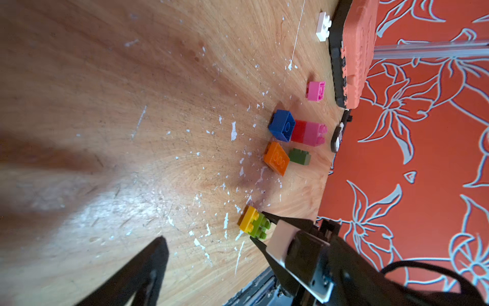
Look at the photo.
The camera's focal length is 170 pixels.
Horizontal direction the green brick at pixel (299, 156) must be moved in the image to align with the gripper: left.
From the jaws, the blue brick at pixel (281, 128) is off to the right as seen in the photo.
